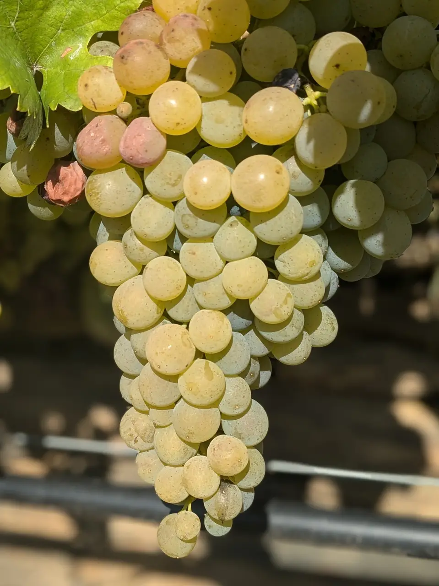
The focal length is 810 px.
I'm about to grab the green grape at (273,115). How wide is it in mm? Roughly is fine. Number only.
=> 16
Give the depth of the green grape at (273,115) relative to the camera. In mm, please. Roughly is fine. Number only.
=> 217
